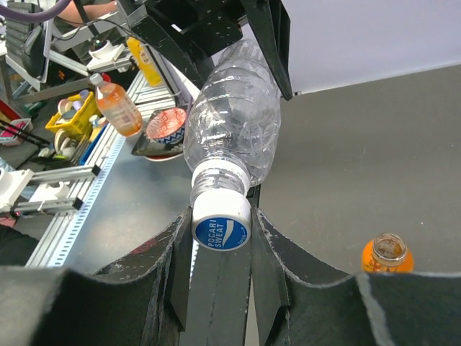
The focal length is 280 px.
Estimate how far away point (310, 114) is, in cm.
71.3
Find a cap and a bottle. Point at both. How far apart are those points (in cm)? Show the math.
Cap: at (221, 213), depth ≈ 12.7 cm
Bottle: at (233, 124), depth ≈ 17.3 cm
Gap across the image ≈ 4.8 cm
Depth gap = 17.3 − 12.7 = 4.6 cm
Distance = √(gap across the image² + depth gap²) = √(4.8² + 4.6²) = 6.6 cm
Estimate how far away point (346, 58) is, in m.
0.75
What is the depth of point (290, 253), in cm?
8.9
